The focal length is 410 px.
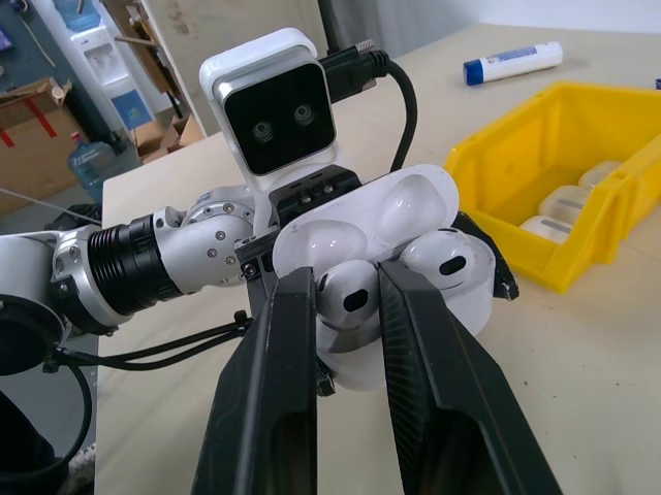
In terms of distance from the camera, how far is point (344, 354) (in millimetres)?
103

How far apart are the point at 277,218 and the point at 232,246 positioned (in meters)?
0.08

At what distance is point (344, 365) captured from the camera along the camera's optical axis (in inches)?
4.15

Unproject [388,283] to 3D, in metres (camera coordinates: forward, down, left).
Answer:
(0.084, 0.008, -0.013)

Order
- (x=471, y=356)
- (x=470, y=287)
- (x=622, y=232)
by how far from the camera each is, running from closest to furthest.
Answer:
(x=471, y=356), (x=470, y=287), (x=622, y=232)

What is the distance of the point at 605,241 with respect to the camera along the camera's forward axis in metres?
0.27

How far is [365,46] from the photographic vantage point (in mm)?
176

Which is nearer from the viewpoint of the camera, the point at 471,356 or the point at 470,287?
the point at 471,356

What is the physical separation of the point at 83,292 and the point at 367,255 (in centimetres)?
18.9

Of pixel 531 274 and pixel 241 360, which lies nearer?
pixel 241 360

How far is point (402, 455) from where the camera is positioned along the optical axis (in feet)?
0.23

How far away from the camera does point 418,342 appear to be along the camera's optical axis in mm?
66

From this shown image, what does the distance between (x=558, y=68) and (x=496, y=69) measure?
0.276ft

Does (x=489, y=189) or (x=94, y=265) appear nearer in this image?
(x=94, y=265)

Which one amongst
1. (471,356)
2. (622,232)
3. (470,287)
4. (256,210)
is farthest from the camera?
(622,232)

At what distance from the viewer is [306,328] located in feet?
0.23

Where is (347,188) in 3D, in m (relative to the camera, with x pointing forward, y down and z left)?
(0.171, -0.024, -0.010)

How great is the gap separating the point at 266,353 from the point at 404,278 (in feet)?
0.11

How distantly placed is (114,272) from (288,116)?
143mm

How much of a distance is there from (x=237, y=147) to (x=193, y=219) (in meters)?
0.10

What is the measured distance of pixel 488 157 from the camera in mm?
330

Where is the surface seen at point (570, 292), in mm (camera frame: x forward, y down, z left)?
(274, 31, -167)

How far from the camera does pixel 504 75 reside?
0.59 meters
